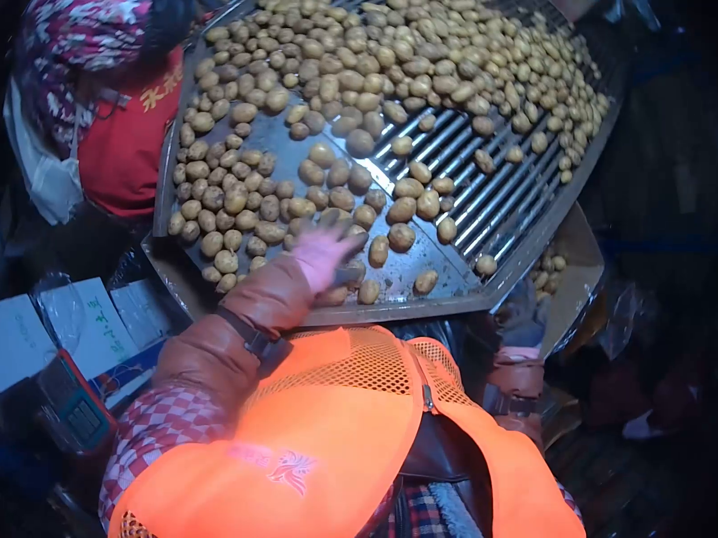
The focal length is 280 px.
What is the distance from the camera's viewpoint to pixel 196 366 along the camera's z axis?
0.258 m

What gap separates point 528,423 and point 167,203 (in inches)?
32.67

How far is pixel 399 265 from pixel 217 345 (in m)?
0.379

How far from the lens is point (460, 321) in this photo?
0.905 meters

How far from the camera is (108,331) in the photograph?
574 millimetres

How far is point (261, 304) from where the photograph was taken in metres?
0.357

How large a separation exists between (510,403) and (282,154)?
64.5 cm

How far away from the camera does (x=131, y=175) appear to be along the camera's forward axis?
403 mm

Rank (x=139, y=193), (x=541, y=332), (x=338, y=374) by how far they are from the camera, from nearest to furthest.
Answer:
(x=338, y=374) < (x=541, y=332) < (x=139, y=193)

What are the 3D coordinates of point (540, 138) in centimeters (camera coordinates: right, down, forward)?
(45.5, -31.0, 51.4)

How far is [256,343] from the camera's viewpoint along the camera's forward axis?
1.170 feet

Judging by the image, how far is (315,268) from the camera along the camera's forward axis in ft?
1.440

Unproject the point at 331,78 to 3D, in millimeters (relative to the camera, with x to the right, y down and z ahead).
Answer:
(-46, -381, 457)

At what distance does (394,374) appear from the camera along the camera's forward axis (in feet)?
0.892

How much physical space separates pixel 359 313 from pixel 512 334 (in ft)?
0.964

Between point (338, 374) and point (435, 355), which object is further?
point (435, 355)

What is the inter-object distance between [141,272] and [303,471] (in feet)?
3.971

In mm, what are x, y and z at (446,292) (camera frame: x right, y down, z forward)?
(189, 52, 575)

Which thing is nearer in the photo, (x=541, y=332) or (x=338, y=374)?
(x=338, y=374)

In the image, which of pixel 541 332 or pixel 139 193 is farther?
pixel 139 193

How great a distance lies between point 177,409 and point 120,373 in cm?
61.9

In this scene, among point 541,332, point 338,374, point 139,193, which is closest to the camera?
point 338,374

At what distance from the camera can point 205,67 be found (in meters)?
0.460
